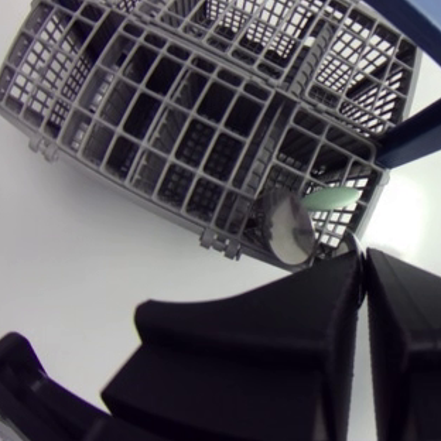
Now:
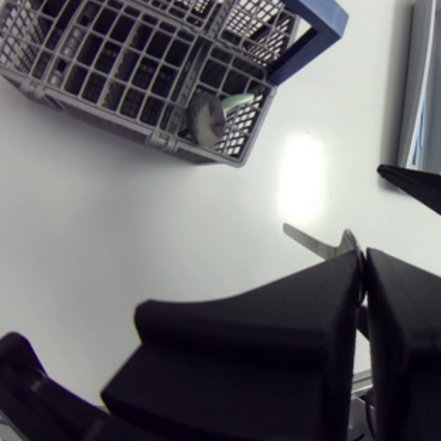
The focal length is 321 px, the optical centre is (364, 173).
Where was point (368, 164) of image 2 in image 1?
out of view
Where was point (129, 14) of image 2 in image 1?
[174, 56]
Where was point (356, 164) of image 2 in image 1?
out of view
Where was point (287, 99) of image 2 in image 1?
hidden
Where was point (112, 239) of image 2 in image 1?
hidden
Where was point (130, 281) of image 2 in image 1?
hidden
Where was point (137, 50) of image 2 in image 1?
[185, 108]
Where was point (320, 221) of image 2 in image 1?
hidden
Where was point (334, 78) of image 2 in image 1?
out of view
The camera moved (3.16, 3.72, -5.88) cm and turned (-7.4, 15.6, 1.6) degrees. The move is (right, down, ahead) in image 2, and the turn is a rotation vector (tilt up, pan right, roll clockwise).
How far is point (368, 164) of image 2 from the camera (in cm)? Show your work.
Match in image 1: out of view, so can't triangulate
Estimated depth ≈ 44.0 cm
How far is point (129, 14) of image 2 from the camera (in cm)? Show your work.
Match in image 1: (174, 56)
Lens distortion: too large to triangulate
Estimated depth ≈ 14.1 cm
